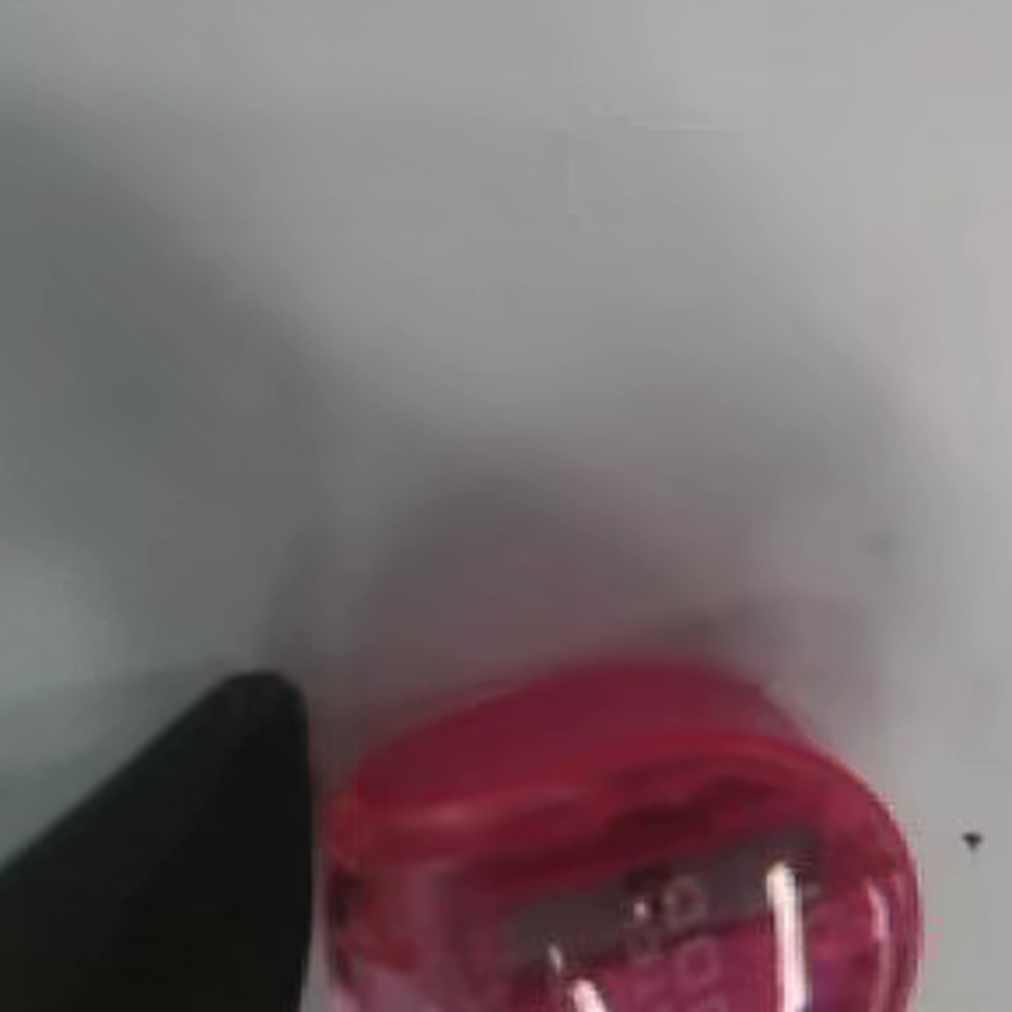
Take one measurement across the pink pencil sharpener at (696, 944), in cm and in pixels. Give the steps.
Physical span ≈ 4.1 cm
Opposite edges: (331, 975), (918, 926)
Span in the image = √((918 − 331)² + (975 − 926)²) = 589 px
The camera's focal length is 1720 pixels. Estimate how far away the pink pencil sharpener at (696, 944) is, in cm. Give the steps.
Distance from the camera = focal length × physical span ÷ span in the image = 1720 × 4.1 ÷ 589 = 12.0 cm
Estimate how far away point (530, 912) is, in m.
0.115
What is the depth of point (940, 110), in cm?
13.4
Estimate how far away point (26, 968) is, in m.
0.082
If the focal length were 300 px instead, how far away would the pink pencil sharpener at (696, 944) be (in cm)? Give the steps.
Distance from the camera = focal length × physical span ÷ span in the image = 300 × 4.1 ÷ 589 = 2.1 cm
